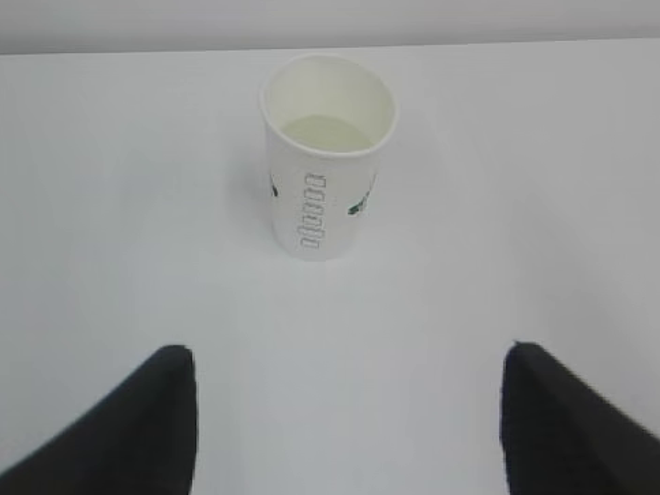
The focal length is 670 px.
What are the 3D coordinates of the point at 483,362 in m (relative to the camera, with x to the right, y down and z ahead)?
(0.094, 0.070, 0.414)

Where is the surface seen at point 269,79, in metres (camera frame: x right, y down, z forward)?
(-0.035, -0.096, 0.380)

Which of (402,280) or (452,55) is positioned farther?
(452,55)

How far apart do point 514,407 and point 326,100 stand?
1.058ft

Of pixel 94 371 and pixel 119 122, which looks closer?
pixel 94 371

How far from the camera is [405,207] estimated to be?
0.493 meters

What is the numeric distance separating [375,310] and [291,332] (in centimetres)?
5.7

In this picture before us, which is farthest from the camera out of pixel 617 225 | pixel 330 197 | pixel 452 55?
pixel 452 55

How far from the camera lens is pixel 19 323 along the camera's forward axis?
0.407 m

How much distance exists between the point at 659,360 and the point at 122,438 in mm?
412

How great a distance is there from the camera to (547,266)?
467 mm

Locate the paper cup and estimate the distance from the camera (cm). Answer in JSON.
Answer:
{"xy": [325, 154], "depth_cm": 34.6}

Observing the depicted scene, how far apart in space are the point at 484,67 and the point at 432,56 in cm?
4.9

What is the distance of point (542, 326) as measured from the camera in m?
0.434

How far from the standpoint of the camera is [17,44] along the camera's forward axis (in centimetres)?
59.1

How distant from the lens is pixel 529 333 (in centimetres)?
43.0

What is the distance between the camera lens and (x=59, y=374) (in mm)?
388

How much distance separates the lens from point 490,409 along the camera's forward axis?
1.292 ft
